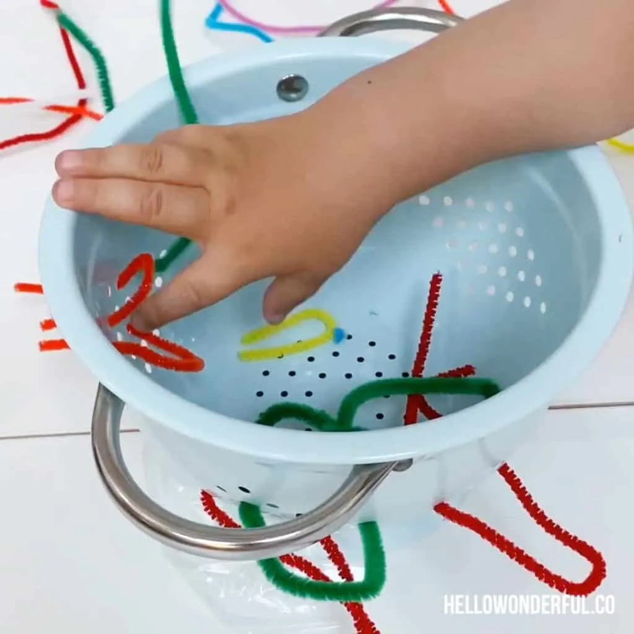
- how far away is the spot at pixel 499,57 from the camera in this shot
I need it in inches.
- approx. 17.0 in
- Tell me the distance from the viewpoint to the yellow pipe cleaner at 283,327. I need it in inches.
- approx. 21.4 in
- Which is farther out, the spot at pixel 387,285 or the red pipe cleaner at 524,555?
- the spot at pixel 387,285
